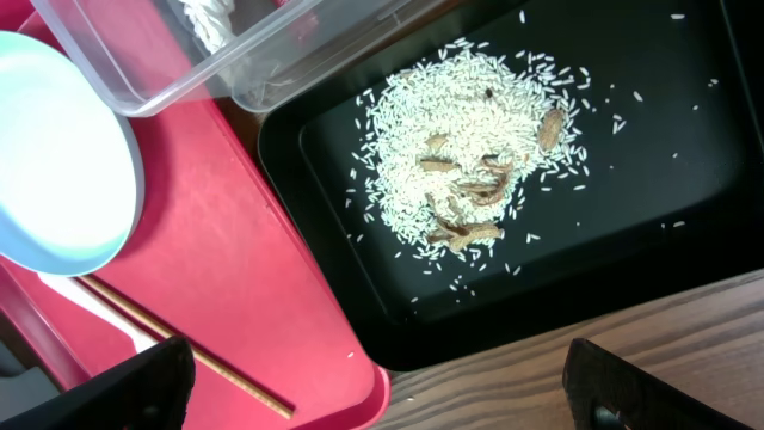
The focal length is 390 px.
Input: left or right for the black tray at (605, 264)
A. left B. right
Output: B
Input: How far forward of the tool tip is the black tray, along the tool axis?
A. 7.1 cm B. 14.0 cm C. 27.6 cm D. 54.5 cm
Output: B
